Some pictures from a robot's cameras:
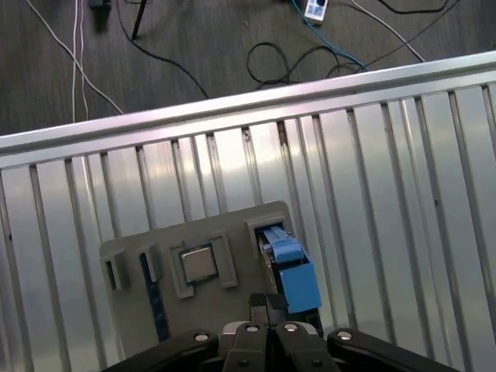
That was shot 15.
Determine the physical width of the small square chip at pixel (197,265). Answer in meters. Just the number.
0.033
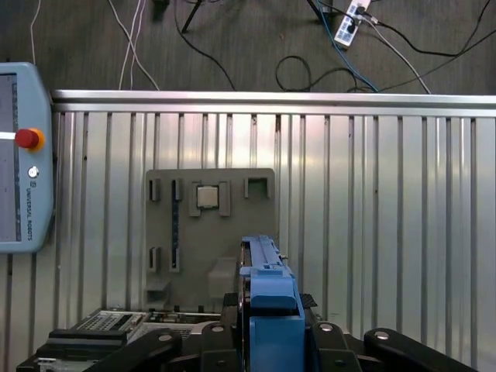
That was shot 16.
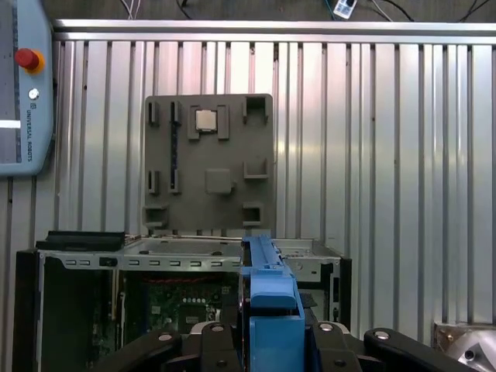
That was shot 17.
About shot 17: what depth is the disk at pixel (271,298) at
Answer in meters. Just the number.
0.122
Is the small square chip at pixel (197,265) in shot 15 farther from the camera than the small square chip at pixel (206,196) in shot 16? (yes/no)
No
